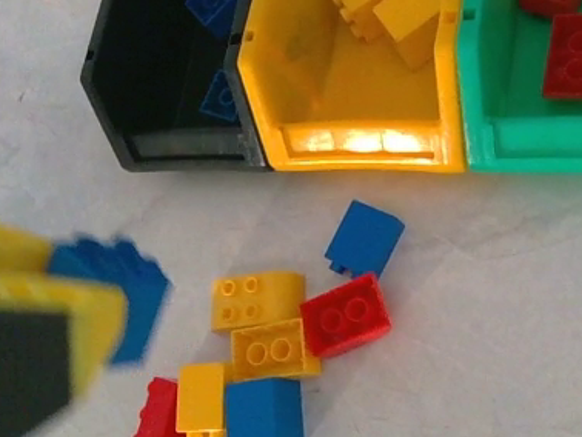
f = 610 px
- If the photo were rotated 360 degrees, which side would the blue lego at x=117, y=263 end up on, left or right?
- Left.
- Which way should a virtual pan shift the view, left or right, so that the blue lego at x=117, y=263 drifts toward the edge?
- Right.
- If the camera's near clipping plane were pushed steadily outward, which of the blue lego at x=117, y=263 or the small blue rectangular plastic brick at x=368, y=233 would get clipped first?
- The blue lego.
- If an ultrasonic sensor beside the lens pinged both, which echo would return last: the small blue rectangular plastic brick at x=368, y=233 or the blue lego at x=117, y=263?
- The small blue rectangular plastic brick.
